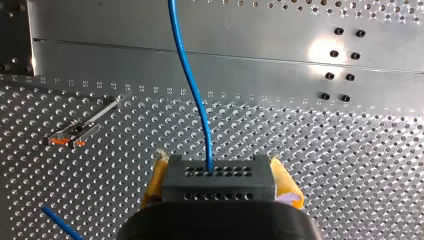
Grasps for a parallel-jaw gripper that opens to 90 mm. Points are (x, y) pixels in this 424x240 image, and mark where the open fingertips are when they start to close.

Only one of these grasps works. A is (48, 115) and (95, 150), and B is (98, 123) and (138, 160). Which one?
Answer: A

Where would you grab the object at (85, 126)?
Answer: [[70, 108], [76, 156]]

